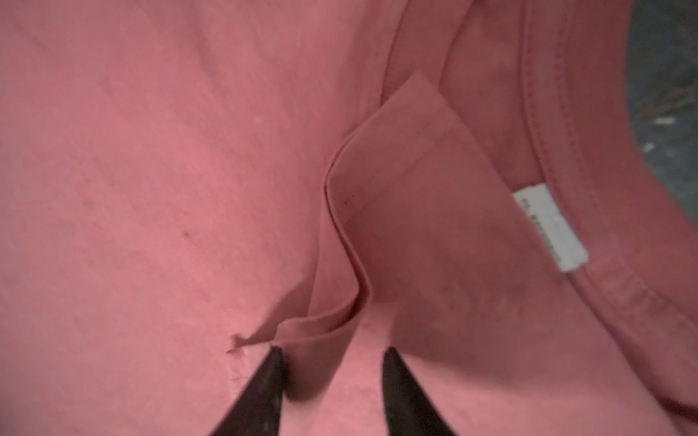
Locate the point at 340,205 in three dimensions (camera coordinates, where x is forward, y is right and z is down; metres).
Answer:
(0.099, 0.002, -0.005)

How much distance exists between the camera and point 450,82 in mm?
84

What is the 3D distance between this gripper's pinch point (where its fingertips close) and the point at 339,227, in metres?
0.047

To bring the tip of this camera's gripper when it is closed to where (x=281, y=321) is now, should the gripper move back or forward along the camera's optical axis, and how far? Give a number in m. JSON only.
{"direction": "forward", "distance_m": 0.029}

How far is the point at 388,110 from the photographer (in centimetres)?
9.2

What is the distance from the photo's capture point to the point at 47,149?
0.158 metres

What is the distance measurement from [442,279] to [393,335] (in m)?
0.032

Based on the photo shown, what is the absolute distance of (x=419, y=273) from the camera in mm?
98

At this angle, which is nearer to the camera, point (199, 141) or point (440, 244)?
point (440, 244)

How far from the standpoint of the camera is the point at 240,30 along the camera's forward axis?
0.342 feet

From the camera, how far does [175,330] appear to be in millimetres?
149

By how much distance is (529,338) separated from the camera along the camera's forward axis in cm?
9.0

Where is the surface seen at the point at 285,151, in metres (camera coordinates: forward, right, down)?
(0.107, -0.022, -0.027)

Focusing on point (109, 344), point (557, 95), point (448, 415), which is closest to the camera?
point (557, 95)

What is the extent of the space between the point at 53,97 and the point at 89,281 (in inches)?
4.38

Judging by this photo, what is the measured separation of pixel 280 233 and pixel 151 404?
0.536 ft

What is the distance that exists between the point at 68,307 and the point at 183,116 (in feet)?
0.578

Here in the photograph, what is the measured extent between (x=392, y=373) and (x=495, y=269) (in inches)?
2.02

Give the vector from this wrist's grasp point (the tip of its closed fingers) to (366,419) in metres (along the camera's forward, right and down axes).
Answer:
(0.024, 0.016, 0.041)

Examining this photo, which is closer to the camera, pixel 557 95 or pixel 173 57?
pixel 557 95

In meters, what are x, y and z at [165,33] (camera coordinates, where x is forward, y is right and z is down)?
(0.116, -0.080, -0.082)

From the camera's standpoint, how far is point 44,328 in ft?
0.649

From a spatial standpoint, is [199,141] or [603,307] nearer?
[603,307]

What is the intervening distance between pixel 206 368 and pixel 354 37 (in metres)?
0.178

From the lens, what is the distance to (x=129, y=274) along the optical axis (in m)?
0.153

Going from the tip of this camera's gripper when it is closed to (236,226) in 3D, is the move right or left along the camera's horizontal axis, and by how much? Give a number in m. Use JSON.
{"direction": "left", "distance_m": 0.048}

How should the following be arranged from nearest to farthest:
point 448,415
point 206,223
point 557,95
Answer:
point 557,95, point 448,415, point 206,223
